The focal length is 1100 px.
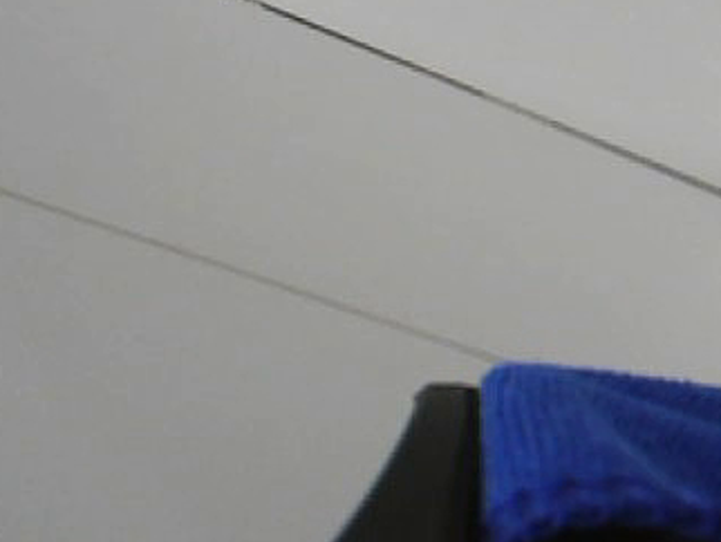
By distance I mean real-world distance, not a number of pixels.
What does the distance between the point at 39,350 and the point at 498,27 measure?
1.882ft

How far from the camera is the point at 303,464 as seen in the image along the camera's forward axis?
0.639m

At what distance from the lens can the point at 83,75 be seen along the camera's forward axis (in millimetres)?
877

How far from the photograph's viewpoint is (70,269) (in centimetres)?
70.0

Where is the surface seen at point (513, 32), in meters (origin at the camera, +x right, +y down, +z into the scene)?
(0.147, -0.230, 1.042)

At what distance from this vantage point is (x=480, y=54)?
1060 millimetres

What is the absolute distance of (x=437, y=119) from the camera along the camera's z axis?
102.5 centimetres

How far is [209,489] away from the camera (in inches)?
23.77

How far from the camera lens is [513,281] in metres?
0.867

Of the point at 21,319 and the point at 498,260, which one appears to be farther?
the point at 498,260

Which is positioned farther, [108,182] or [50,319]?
[108,182]

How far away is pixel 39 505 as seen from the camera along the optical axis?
0.561 meters

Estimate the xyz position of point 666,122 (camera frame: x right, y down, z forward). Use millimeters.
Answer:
(312, -151, 1100)

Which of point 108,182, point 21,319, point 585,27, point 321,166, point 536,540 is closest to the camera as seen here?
point 536,540

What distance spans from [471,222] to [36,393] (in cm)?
40.7

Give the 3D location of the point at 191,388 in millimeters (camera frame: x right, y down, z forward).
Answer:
(-95, 66, 656)

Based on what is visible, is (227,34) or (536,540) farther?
(227,34)

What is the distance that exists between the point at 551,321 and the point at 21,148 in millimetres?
400

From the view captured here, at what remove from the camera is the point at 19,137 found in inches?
31.28

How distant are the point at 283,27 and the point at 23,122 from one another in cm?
31.5

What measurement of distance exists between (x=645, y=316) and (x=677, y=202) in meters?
0.229

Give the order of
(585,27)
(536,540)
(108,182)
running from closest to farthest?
(536,540), (108,182), (585,27)

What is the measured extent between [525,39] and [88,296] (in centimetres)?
53.7
